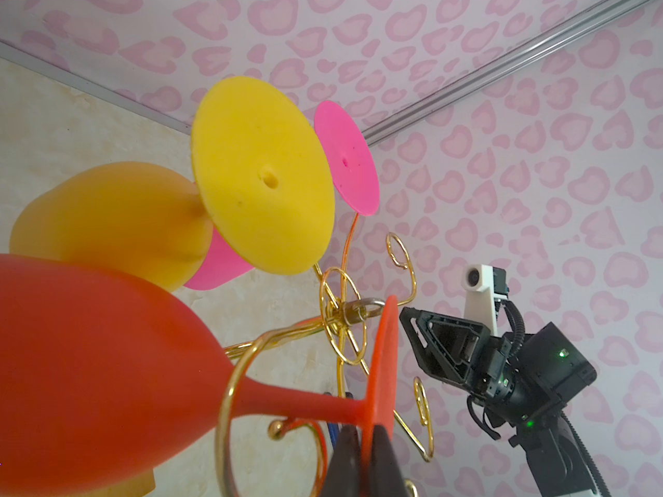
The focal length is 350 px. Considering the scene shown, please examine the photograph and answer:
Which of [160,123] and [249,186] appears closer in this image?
[249,186]

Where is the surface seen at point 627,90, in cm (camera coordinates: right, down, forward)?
(58.6, -29.2, 63.7)

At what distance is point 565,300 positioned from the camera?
2.228ft

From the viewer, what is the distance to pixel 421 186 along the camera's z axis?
2.711 feet

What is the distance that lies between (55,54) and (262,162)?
1.636 feet

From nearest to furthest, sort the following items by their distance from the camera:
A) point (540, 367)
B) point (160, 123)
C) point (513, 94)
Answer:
point (540, 367), point (160, 123), point (513, 94)

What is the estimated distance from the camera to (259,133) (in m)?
0.146

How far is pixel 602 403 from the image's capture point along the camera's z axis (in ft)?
2.107

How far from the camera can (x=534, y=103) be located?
713 mm

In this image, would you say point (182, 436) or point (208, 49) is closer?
point (182, 436)

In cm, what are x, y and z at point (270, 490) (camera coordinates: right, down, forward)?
(-8.9, 34.0, 53.6)

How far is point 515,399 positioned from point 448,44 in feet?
1.927

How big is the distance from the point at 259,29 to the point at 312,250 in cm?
47.8

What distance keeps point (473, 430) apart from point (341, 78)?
74.3cm

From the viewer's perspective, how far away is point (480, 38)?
653 mm

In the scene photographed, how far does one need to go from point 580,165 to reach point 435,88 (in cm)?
34.2

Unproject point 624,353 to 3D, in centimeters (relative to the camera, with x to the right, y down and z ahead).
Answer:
(56.9, 19.1, 63.0)

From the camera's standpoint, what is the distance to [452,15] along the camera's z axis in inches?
23.02

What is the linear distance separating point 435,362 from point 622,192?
560 mm

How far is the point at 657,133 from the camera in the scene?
0.615 metres

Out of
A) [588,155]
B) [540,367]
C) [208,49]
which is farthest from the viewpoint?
[588,155]

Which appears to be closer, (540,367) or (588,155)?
(540,367)

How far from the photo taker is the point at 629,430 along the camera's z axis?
0.619 m
